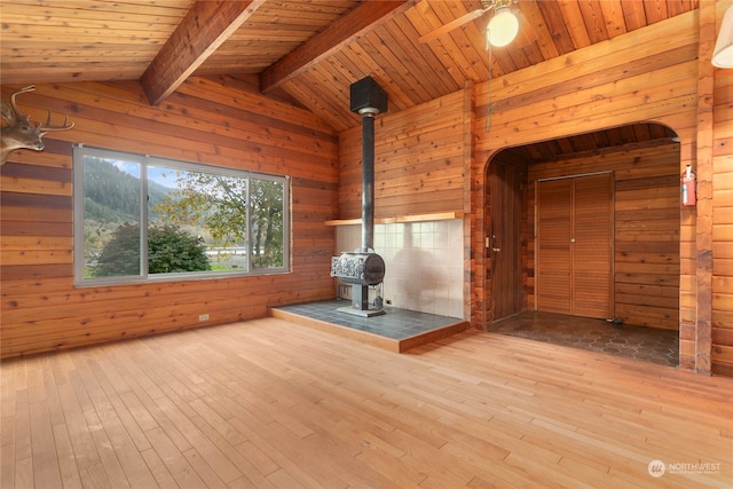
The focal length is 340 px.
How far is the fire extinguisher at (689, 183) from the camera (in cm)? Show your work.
Opposite edges: (688, 164), (688, 206)
Physical span ≈ 35.6 cm
Span in the image = 206 - 164 = 42 px
Distance = focal length * physical span / span in the image = 340 * 35.6 / 42 = 288.2 cm
